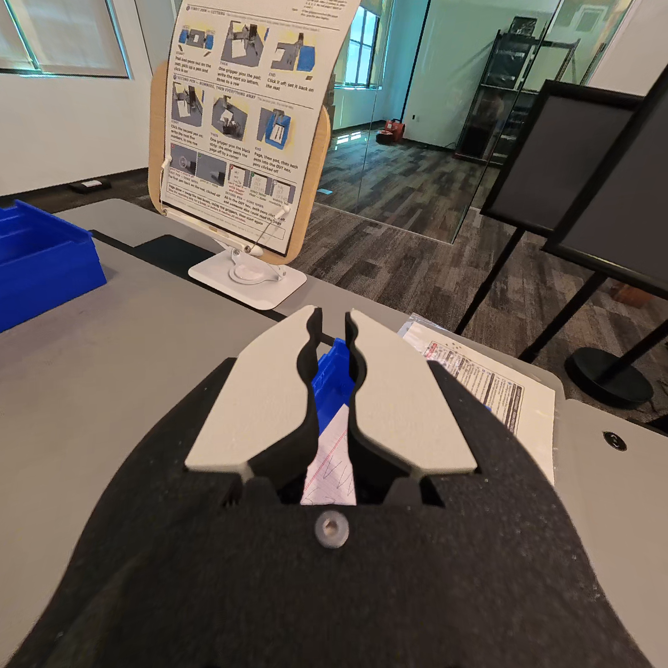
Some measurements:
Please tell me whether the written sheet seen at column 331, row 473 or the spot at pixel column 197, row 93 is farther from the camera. The spot at pixel column 197, row 93
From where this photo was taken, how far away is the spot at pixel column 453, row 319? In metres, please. 1.804 m
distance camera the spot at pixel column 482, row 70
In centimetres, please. 490.4 cm
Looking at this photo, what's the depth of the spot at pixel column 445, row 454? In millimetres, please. 65 mm
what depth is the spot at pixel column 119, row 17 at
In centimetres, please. 233.8 cm
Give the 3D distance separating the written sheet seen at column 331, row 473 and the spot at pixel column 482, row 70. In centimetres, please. 709.2 cm
